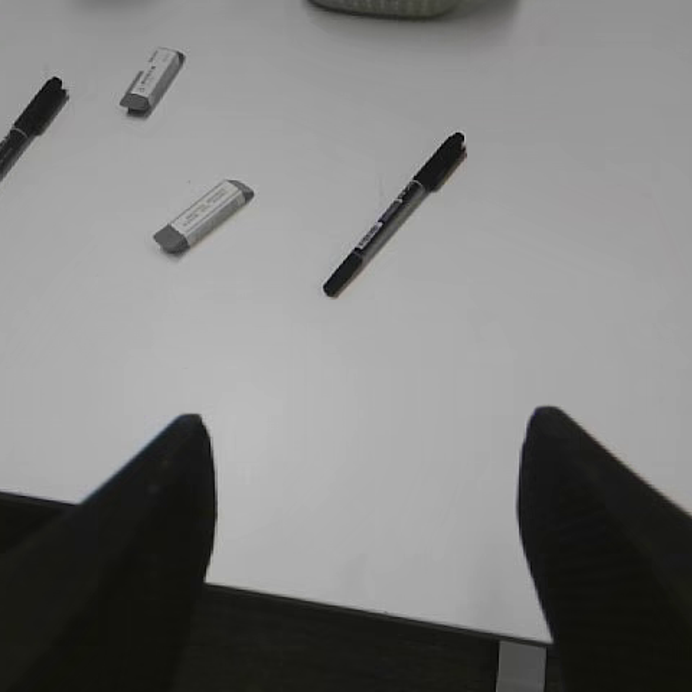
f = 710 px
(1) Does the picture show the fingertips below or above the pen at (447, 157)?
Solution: below
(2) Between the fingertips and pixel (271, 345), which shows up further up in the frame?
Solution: pixel (271, 345)
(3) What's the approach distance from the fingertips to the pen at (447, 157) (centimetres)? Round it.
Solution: about 33 cm
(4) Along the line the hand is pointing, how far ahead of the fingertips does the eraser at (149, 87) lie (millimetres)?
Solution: about 384 mm
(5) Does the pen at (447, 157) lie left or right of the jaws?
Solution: right
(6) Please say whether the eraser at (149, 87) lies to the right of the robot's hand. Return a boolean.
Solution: false
